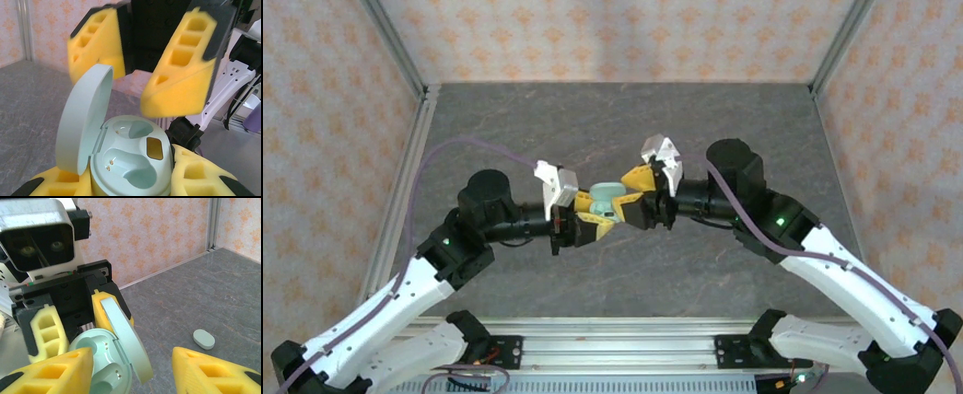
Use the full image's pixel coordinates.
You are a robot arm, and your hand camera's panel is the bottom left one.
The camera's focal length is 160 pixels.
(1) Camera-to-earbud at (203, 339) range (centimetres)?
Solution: 43.2 centimetres
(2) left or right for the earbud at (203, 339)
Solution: right
